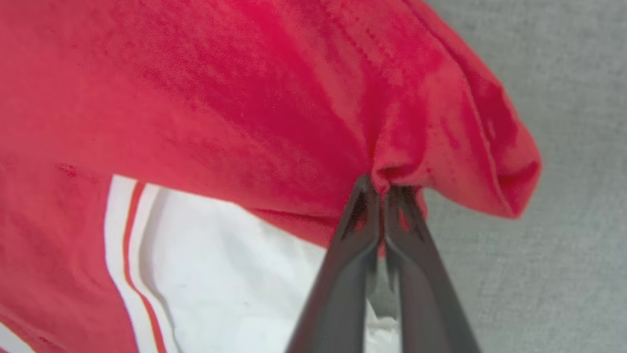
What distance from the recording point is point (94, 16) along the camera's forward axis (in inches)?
4.55

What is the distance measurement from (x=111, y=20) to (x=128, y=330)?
134 millimetres

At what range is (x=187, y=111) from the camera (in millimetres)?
121

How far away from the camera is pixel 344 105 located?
0.374 feet

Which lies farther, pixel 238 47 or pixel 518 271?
pixel 518 271

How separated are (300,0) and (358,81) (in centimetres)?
2.8

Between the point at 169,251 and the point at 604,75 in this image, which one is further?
the point at 169,251

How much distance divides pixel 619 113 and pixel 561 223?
0.158ft

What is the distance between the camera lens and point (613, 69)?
108mm

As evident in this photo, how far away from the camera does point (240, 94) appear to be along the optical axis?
12.0cm

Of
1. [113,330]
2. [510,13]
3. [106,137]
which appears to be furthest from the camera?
[113,330]

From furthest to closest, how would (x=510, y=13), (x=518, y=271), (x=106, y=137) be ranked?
(x=518, y=271) → (x=106, y=137) → (x=510, y=13)

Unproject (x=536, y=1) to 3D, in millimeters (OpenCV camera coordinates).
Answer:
(70, -56, 102)

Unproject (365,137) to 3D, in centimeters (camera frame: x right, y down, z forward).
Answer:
(1.6, -1.3, 11.3)

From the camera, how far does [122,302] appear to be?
170 mm

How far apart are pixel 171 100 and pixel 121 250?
68mm

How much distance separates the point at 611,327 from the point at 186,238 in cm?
20.1

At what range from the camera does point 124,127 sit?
123 mm

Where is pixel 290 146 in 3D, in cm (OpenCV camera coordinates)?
(-0.7, -1.0, 12.0)

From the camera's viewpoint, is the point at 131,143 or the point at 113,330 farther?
the point at 113,330

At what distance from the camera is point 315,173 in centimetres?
11.8

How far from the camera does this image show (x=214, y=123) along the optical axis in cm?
12.1

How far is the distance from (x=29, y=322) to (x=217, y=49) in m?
0.160
